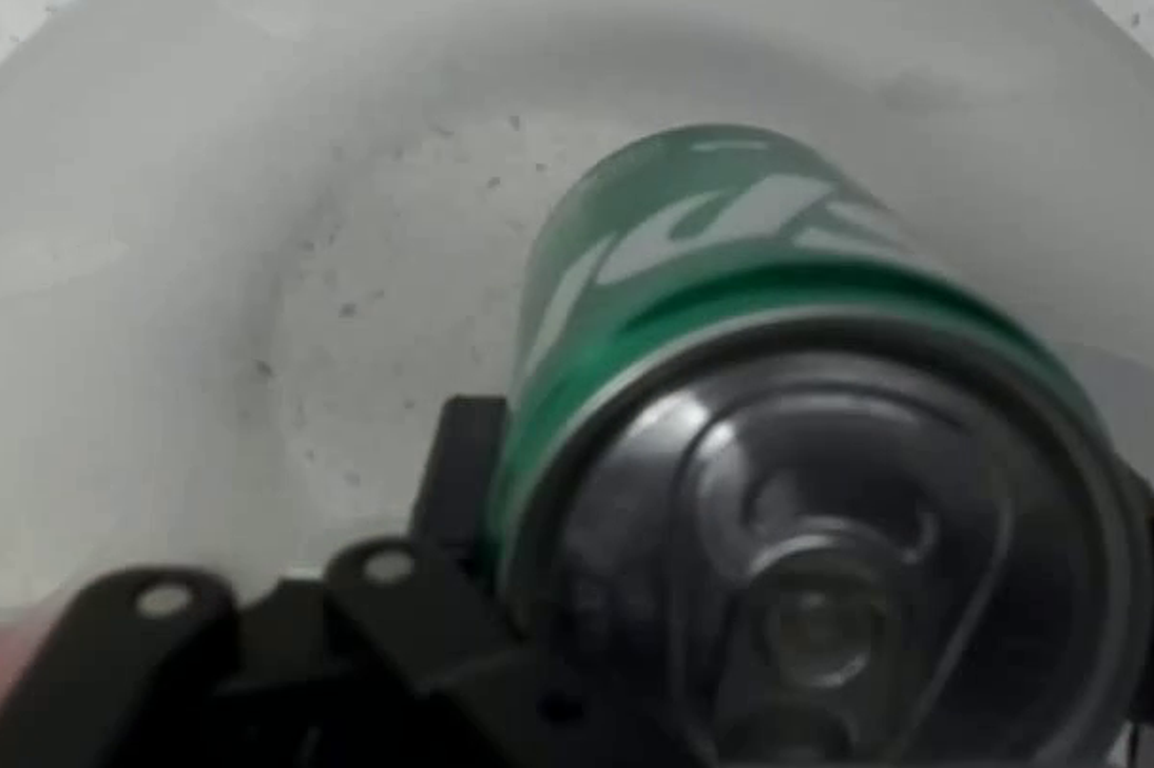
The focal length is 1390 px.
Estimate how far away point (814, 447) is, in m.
0.127
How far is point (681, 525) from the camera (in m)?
0.129
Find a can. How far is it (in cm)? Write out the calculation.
Location: (826, 527)
Edges: (504, 445), (1113, 445)
Size in pixels = 1113 - 504 = 609 px
Real size ≈ 5.6 cm
Distance = focal length × real size / size in pixels = 1390 × 5.6 / 609 = 12.8 cm
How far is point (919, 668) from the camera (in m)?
0.130
